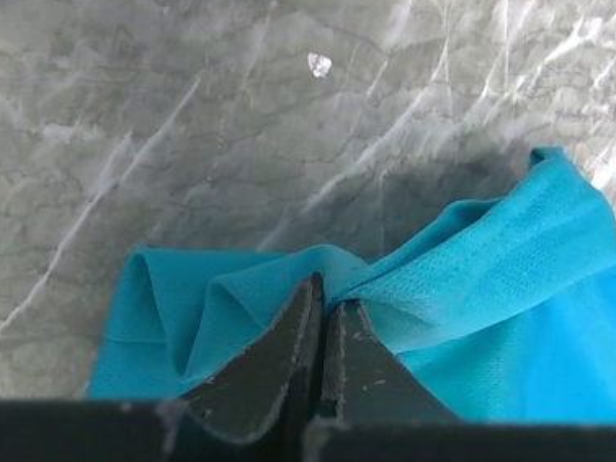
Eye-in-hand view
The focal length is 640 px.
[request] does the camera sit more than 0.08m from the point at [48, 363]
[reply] Yep
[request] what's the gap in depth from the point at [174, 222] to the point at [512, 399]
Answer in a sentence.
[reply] The depth offset of the point at [512, 399] relative to the point at [174, 222] is 0.07m.
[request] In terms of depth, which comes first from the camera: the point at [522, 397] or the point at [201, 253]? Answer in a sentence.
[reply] The point at [522, 397] and the point at [201, 253] differ in depth, and the closer of them is the point at [201, 253].
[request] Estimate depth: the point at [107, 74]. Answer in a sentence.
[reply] From the lens, the point at [107, 74] is about 0.16m away.
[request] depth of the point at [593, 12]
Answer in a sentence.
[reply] Measured from the camera, the point at [593, 12] is 0.21m away.
